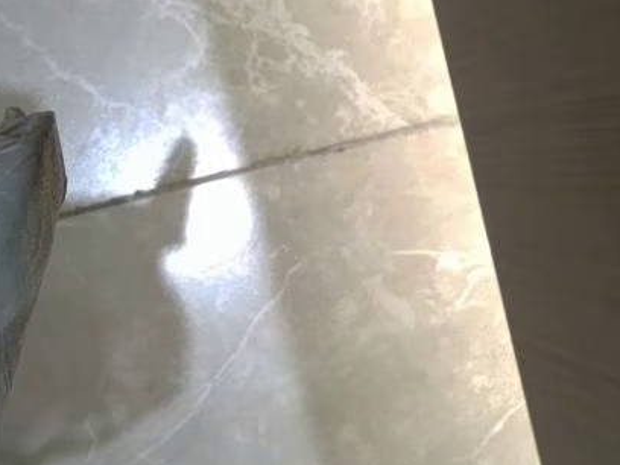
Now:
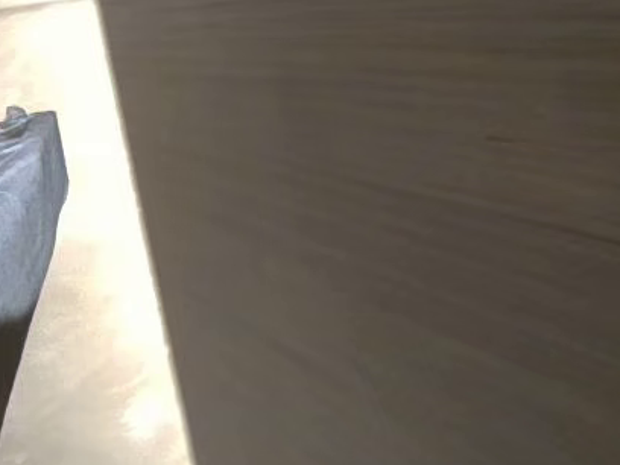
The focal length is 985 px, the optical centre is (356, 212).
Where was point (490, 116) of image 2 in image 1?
out of view
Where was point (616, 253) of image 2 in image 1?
out of view
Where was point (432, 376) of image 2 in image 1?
out of view
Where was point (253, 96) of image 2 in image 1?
out of view
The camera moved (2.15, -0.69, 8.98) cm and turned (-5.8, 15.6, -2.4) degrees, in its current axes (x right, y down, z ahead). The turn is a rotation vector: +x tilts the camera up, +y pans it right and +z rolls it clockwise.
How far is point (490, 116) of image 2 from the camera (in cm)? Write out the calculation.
Match in image 1: out of view, so can't triangulate
Depth by eye ~ 14.8 cm
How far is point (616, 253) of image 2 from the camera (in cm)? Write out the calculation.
Match in image 1: out of view, so can't triangulate
Depth by eye ~ 13.2 cm
